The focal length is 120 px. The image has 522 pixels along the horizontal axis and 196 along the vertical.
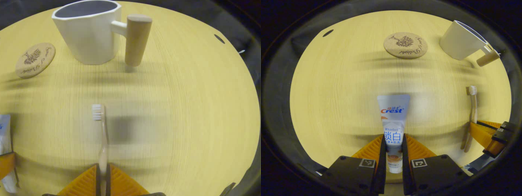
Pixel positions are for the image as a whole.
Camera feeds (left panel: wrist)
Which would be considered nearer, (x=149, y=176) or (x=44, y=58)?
(x=149, y=176)

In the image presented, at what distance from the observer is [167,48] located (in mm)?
209

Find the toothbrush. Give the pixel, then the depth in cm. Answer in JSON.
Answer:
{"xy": [103, 158], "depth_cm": 12.8}

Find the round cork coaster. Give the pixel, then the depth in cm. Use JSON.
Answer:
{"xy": [35, 60], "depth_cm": 15.3}

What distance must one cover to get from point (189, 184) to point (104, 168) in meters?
0.16

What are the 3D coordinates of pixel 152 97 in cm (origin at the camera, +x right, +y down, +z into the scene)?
(3.1, -0.1, 16.7)

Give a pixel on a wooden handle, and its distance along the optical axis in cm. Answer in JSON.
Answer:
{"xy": [136, 39], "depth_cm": 10.2}

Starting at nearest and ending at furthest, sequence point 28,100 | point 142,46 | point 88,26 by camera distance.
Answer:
point 88,26, point 142,46, point 28,100

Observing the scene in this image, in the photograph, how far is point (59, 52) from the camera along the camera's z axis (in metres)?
0.17

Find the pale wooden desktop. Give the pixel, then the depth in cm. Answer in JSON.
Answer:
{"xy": [179, 119], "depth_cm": 16.5}

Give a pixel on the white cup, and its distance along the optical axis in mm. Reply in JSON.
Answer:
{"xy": [87, 30], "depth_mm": 98}

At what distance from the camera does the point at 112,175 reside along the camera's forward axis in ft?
0.33

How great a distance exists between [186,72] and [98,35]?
0.16 m

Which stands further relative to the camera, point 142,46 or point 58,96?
point 58,96

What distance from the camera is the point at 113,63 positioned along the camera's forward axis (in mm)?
176

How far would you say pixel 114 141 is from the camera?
140mm

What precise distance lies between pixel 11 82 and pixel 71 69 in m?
0.13

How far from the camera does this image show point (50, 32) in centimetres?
18.7

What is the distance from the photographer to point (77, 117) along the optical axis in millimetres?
142

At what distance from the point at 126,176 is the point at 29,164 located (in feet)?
0.49

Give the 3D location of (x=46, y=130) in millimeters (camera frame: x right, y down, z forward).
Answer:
(-113, 48, 128)

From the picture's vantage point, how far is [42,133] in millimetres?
124
